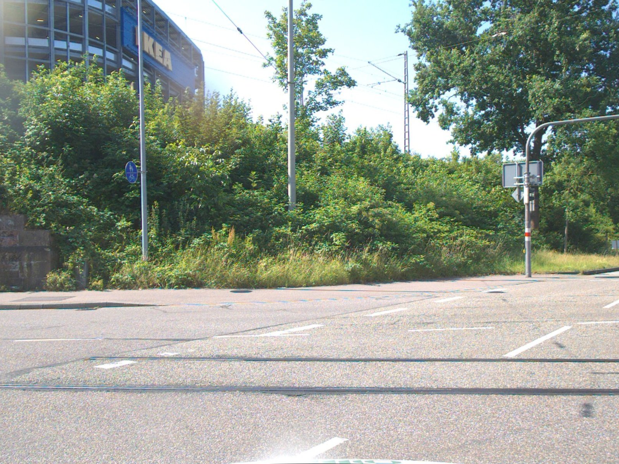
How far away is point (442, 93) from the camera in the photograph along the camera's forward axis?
134 ft

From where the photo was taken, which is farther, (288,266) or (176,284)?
(288,266)

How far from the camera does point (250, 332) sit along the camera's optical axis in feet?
33.4

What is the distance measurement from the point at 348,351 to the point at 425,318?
11.5 ft

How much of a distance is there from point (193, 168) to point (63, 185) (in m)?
4.36

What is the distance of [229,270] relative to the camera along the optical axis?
1841cm

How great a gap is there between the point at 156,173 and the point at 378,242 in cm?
799

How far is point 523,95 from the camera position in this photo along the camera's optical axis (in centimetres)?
3666

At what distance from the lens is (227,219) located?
20.6m

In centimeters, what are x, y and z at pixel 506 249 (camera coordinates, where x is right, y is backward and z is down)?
(910, -2871, 79)

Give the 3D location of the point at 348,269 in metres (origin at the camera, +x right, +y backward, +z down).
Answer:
(1.22, -19.30, 1.10)

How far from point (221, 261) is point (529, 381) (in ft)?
44.0

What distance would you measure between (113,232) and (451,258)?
12621 millimetres

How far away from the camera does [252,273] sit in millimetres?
18337

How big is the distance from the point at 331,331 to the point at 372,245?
11353 mm

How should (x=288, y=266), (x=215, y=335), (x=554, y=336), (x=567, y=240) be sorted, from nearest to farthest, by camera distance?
1. (x=554, y=336)
2. (x=215, y=335)
3. (x=288, y=266)
4. (x=567, y=240)

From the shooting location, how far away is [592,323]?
10325 mm

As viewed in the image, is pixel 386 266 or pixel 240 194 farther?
pixel 240 194

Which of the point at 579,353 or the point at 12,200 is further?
the point at 12,200

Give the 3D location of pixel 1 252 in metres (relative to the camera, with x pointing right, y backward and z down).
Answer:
(-8.89, -18.16, 0.56)

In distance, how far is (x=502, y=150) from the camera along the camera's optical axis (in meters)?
45.8

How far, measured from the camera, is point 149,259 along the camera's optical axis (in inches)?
730

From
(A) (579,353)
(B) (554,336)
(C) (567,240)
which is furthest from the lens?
(C) (567,240)
